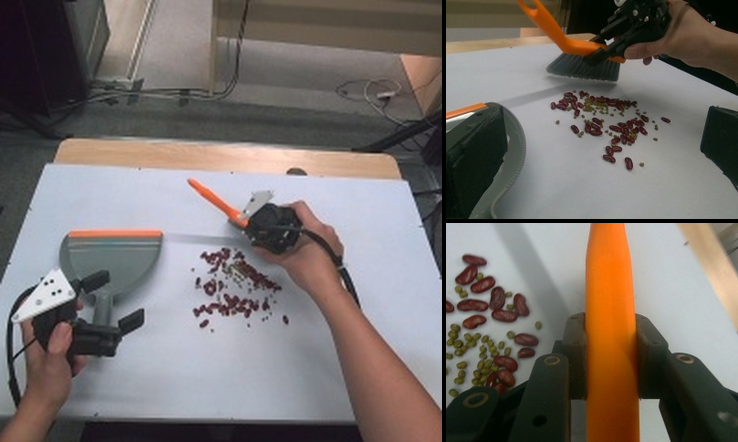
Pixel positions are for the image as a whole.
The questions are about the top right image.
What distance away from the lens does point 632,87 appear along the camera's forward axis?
1.381ft

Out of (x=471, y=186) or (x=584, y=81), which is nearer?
(x=471, y=186)

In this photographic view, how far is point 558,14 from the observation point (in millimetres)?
1689

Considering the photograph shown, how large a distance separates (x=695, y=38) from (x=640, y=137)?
0.515 feet

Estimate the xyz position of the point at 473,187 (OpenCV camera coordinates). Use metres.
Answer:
(-0.041, 0.027, 0.066)

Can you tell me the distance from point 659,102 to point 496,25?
144.8cm

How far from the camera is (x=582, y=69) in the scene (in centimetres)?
38.1

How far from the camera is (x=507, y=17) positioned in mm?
1435

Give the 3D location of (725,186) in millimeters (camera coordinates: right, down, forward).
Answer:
(166, 96, 252)

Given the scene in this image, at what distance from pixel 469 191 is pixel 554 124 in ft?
0.658

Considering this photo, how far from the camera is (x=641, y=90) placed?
16.46 inches

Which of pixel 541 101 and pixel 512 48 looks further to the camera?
pixel 512 48

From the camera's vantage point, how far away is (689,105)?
1.374 feet

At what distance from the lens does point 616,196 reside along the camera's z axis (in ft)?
0.658

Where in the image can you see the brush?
(583, 66)

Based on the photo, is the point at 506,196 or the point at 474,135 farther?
the point at 506,196

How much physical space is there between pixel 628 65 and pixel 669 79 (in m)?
0.110

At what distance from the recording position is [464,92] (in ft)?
0.881
